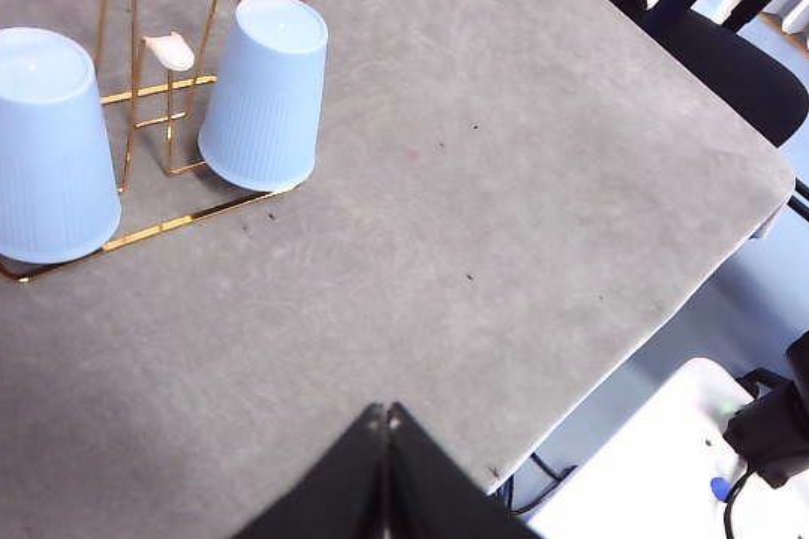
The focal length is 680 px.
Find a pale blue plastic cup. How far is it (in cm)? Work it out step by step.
Position in the image: (41, 186)
Edges: (38, 29), (45, 263)
Apparent size = √((45 - 38)² + (263 - 29)²) = 234 px
True size ≈ 12.7 cm
Depth = focal length × true size / apparent size = 680 × 12.7 / 234 = 36.9 cm
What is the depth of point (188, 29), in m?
0.604
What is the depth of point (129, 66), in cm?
55.5
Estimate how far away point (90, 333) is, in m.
0.422
